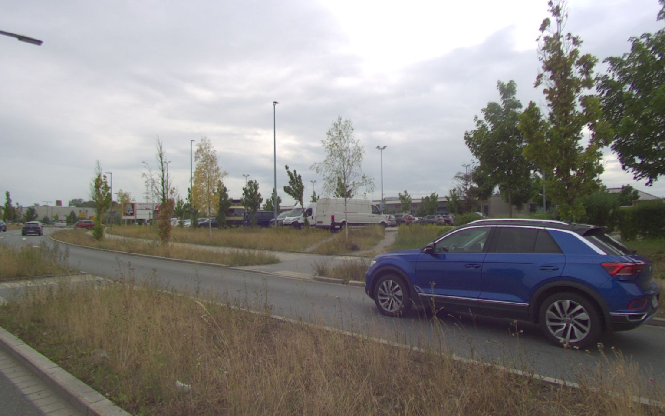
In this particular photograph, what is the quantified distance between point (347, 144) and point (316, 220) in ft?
35.9

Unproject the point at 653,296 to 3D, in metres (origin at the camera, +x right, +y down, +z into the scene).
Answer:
(3.59, 0.96, 4.86)

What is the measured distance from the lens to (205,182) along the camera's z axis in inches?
1209

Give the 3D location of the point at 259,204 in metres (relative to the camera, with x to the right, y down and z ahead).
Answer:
(-6.49, -0.24, 38.57)

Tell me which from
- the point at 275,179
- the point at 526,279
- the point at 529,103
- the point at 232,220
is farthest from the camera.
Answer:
the point at 232,220

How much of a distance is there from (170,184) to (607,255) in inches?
771

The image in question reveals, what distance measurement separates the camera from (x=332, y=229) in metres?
31.5

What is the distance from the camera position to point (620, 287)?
488cm

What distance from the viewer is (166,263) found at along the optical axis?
1682 cm

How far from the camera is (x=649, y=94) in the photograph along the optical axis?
13244 mm

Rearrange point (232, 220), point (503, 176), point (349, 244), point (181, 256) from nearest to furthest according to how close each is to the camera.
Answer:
point (503, 176) → point (181, 256) → point (349, 244) → point (232, 220)

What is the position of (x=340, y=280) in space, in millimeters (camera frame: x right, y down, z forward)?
(212, 1813, 11155)

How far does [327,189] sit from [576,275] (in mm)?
18486

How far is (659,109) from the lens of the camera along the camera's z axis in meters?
12.0

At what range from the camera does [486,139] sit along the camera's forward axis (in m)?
15.7

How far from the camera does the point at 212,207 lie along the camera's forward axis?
3074cm

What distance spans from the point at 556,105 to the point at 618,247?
4935mm

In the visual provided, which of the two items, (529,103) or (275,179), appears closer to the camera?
(529,103)

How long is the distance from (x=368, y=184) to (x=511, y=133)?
7733 mm

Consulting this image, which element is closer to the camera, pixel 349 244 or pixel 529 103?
pixel 529 103

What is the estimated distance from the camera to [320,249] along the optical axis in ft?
68.1

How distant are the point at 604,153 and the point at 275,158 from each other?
96.1ft

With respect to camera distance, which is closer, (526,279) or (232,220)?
(526,279)
